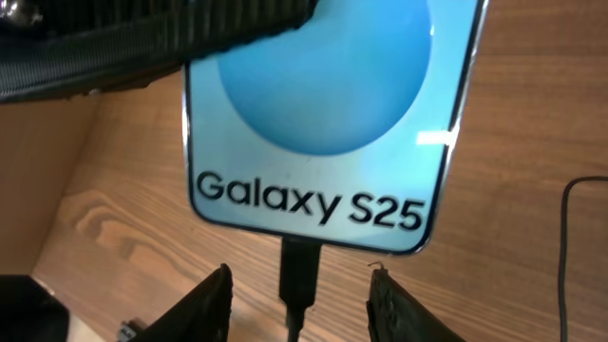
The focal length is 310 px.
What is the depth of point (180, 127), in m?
0.615
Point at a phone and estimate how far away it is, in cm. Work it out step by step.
Location: (324, 107)
Endpoints: (184, 85), (457, 130)
Span in pixels = sqrt((457 - 184)^2 + (130 - 85)^2) = 277 px
True span: about 7.0 cm
Distance from the camera = focal length * true span / span in pixels = 310 * 7.0 / 277 = 7.8 cm
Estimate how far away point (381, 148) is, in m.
0.077
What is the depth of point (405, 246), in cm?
8.2
